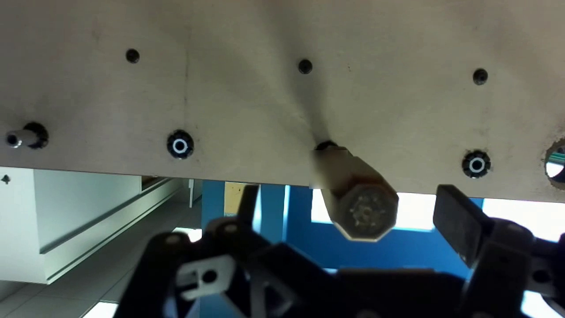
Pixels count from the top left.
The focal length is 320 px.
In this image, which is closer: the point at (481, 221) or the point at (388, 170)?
The point at (481, 221).

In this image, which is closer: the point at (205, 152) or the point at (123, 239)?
The point at (205, 152).

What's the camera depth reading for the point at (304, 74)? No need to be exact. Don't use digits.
Twelve inches.

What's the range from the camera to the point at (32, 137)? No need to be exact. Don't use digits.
Twelve inches.

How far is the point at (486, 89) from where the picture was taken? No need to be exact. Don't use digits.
Twelve inches.

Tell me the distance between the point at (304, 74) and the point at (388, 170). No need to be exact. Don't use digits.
Five inches.

